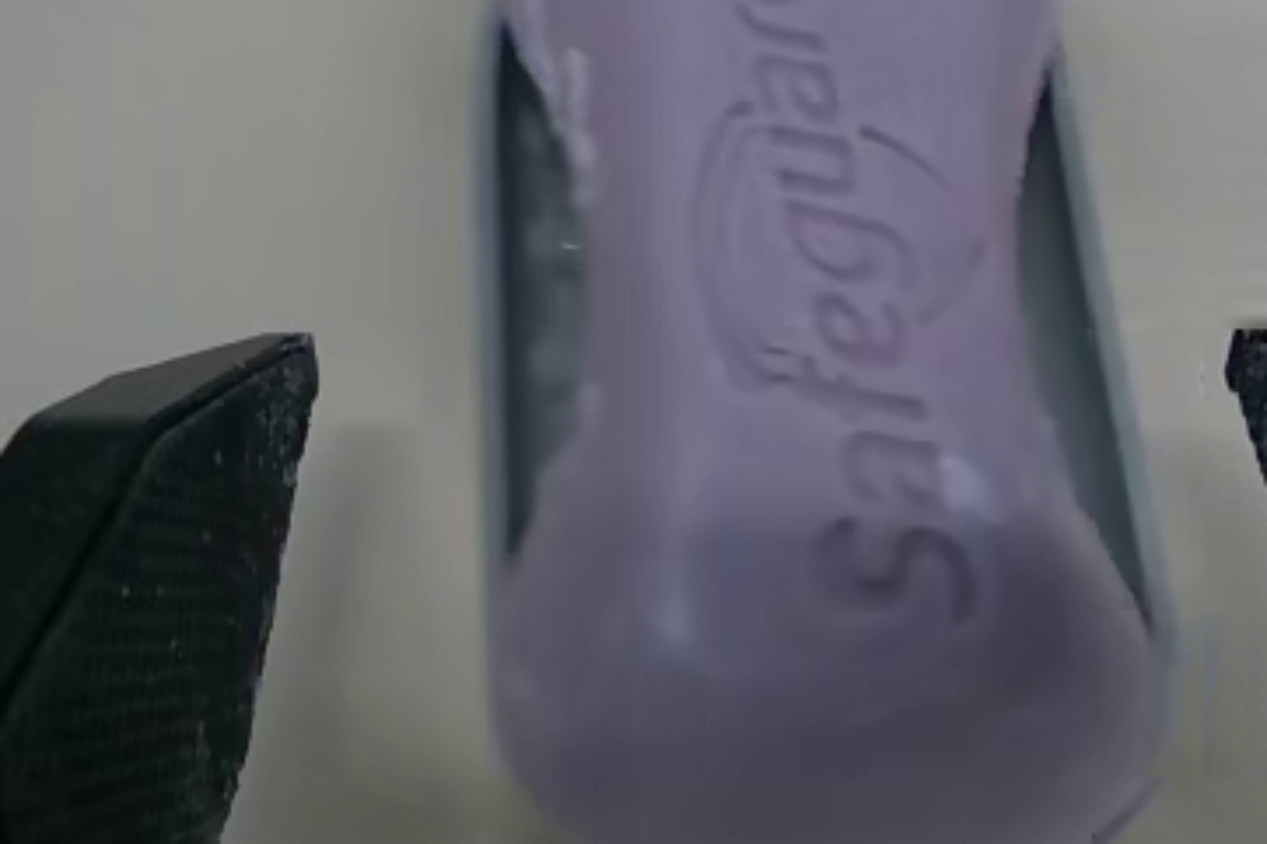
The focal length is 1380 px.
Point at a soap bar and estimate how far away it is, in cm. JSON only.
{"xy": [813, 446], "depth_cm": 9.1}
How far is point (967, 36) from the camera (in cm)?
10.9
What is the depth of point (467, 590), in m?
0.12
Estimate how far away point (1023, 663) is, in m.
0.09
